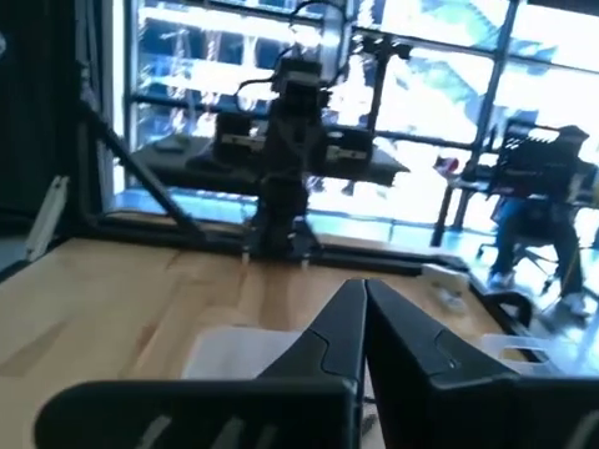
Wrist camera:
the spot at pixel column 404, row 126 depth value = 3.70 m.
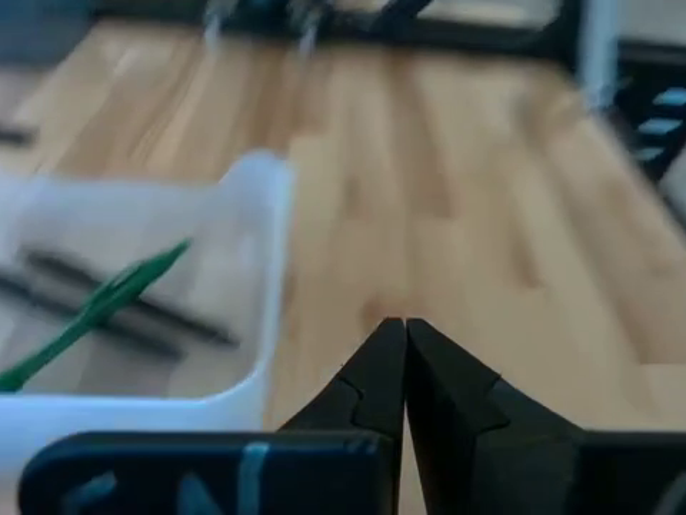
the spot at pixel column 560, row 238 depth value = 0.34 m.
